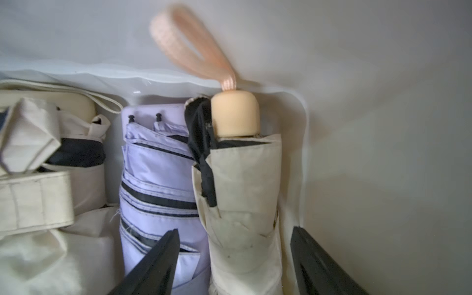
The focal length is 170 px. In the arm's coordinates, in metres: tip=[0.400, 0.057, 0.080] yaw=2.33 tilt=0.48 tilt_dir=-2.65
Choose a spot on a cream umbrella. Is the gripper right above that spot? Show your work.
Cream umbrella: at (245, 191)
Going straight down, the gripper lands at: (234, 238)
Error right in the picture ≈ 0.005 m
Error up in the picture ≈ 0.026 m
Picture right, in the arm's axes = (cos(yaw), sin(yaw)) = (cos(2.33), sin(2.33)) = (-0.688, 0.725)
Picture up, in the arm's axes = (-sin(yaw), cos(yaw)) = (-0.725, -0.688)
Move = error right × picture right + error up × picture up = 0.005 × (-0.688, 0.725) + 0.026 × (-0.725, -0.688) = (-0.022, -0.014) m
Goal = tip + move = (0.400, 0.057) + (-0.022, -0.014) = (0.378, 0.043) m
Distance to move = √((-0.022)² + (-0.014)²) = 0.026 m
Lined up (within 0.02 m)? 0.026 ≥ 0.02, so no
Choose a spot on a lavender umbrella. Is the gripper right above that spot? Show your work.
Lavender umbrella: at (157, 178)
Going straight down, the gripper lands at: (234, 238)
Error right in the picture ≈ -0.049 m
Error up in the picture ≈ 0.028 m
Picture right, in the arm's axes = (cos(yaw), sin(yaw)) = (cos(2.33), sin(2.33)) = (-0.688, 0.725)
Picture up, in the arm's axes = (-sin(yaw), cos(yaw)) = (-0.725, -0.688)
Move = error right × picture right + error up × picture up = -0.049 × (-0.688, 0.725) + 0.028 × (-0.725, -0.688) = (0.013, -0.055) m
Goal = tip + move = (0.400, 0.057) + (0.013, -0.055) = (0.413, 0.002) m
Distance to move = √(0.013² + (-0.055)²) = 0.057 m
Lined up (within 0.02 m)? 0.057 ≥ 0.02, so no
